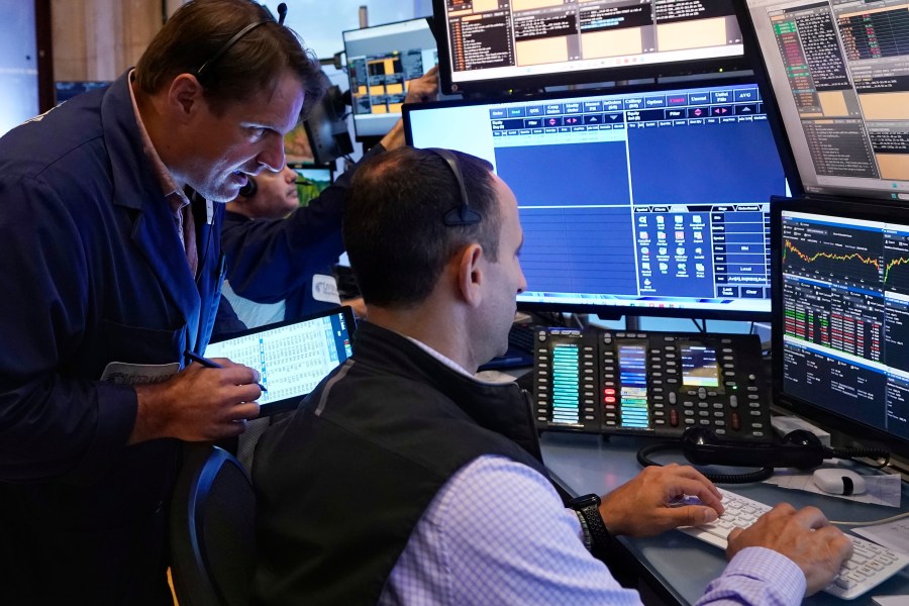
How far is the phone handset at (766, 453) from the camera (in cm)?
145.3
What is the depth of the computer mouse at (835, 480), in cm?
137.8
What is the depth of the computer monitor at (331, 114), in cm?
363.7
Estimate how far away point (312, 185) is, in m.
3.711
